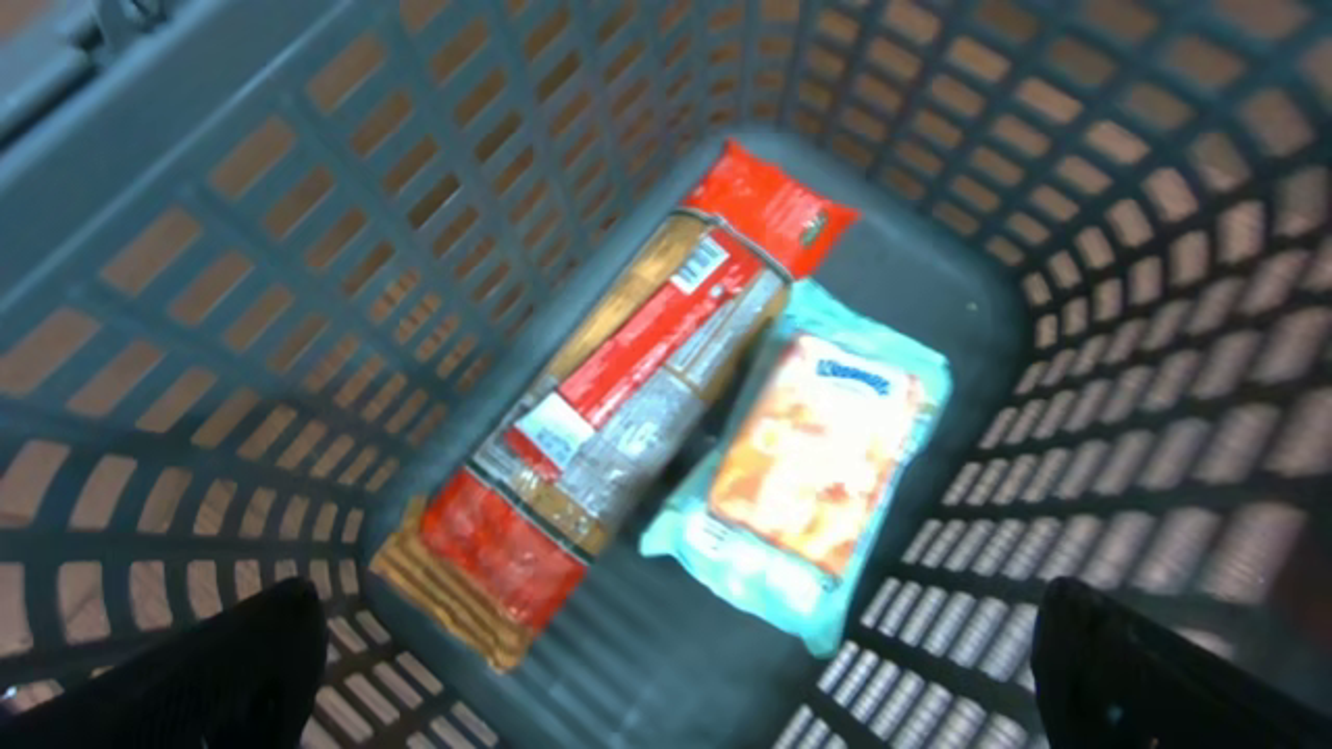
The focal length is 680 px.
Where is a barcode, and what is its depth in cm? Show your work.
Location: (710, 256)
Endpoints: (677, 286), (717, 246)
Size in pixels = √((717 - 677)² + (286 - 246)²) = 57 px
True size ≈ 3.1 cm
Distance = focal length · true size / size in pixels = 680 · 3.1 / 57 = 37.0 cm
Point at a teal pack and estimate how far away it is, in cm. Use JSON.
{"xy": [764, 581], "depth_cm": 22.8}
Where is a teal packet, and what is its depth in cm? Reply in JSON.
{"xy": [771, 519], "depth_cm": 23.0}
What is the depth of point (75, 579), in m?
0.201
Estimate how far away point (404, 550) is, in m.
0.338
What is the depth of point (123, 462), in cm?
20.7
